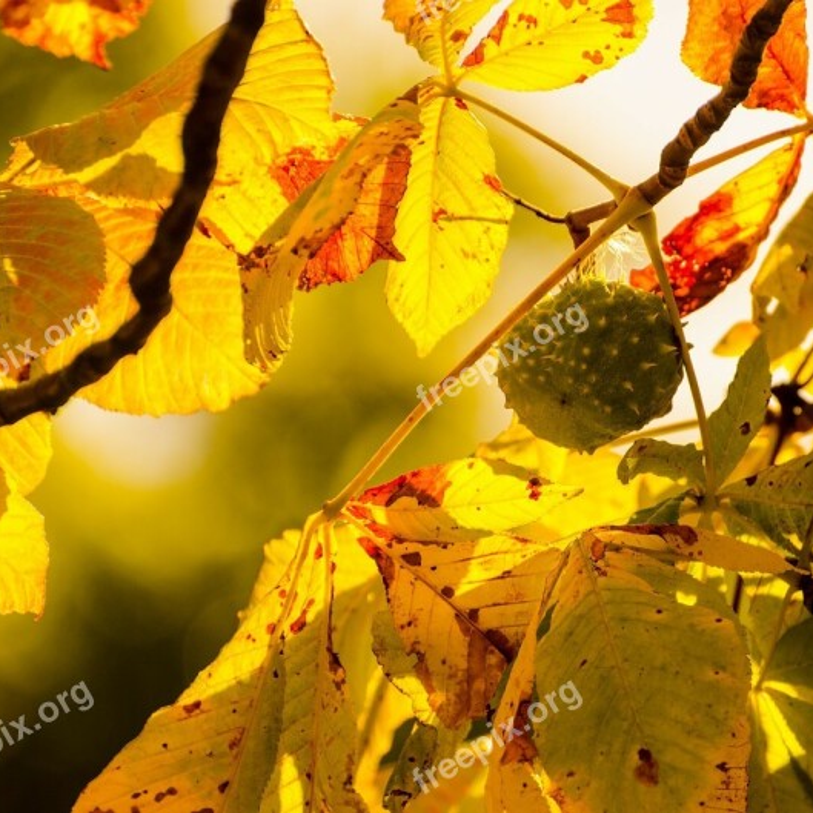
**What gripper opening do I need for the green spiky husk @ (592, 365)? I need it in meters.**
I'd say 0.047 meters.

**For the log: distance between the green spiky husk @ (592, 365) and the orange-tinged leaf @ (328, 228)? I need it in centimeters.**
Best guess: 11.7 centimeters.

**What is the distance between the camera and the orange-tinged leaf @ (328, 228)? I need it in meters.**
Somewhere near 0.506 meters.

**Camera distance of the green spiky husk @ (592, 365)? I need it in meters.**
0.592 meters or so.

